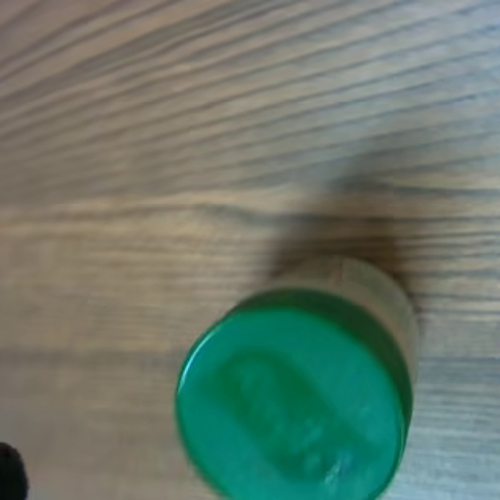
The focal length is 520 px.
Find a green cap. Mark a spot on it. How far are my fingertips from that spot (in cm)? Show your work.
Where the fingertips would meet: at (285, 474), depth ~ 9.5 cm
Green cap: at (293, 398), depth ~ 13.6 cm
Forward = object depth - fingertip depth = 13.6 - 9.5 = 4.1 cm
Right of the fingertips ~ 0.2 cm
Down from the fingertips ~ -0.5 cm
Total distance = sqrt(forward**2 + right**2 + down**2) = sqrt(4.1**2 + 0.2**2 + (-0.5)**2) = 4.1 cm
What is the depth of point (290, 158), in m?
0.210
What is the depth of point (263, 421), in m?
0.140
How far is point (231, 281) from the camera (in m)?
0.228
